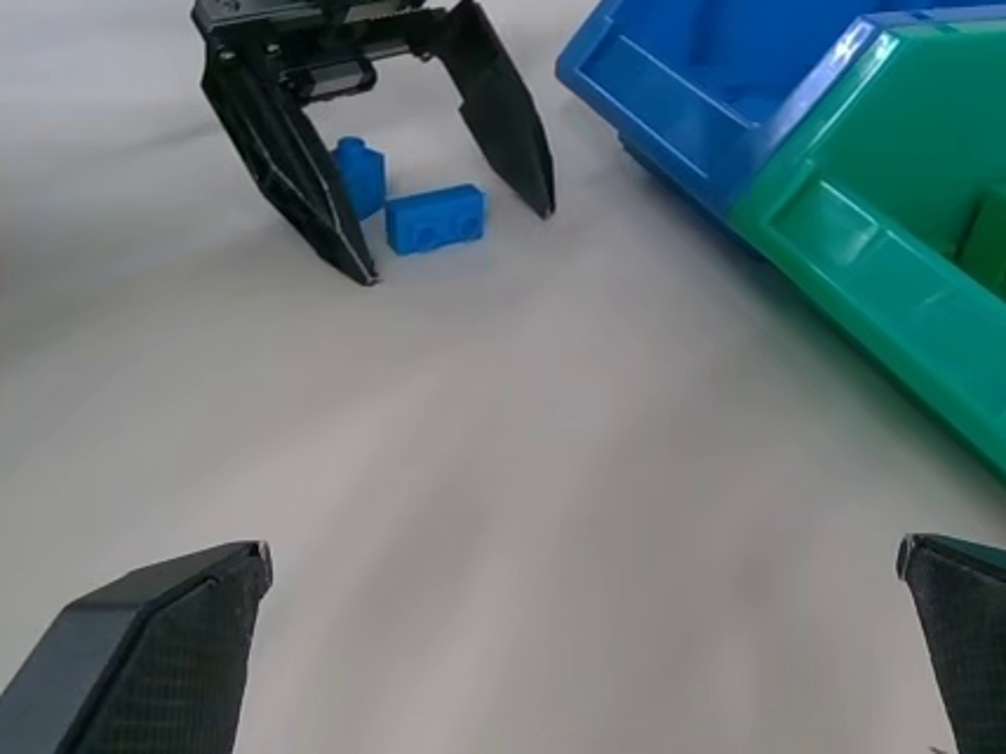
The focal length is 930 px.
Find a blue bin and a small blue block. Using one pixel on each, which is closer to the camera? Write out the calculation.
Blue bin: pixel (718, 38), depth ≈ 34.8 cm
Small blue block: pixel (436, 219), depth ≈ 28.9 cm
Compare the depths: 28.9 < 34.8
Answer: small blue block
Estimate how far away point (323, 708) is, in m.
0.175
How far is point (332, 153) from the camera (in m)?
0.292
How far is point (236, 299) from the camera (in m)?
0.267
